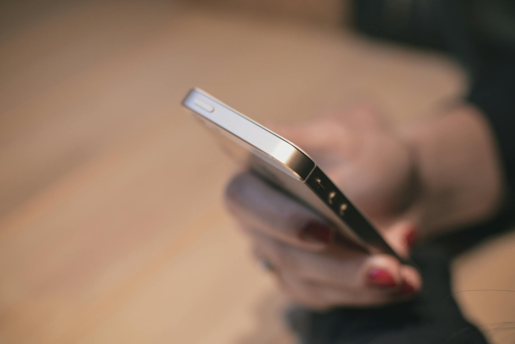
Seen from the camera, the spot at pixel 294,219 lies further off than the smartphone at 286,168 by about 6.0 cm.
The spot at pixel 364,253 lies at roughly 25.0 cm from the camera.
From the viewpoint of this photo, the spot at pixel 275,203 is 24.2 cm away.
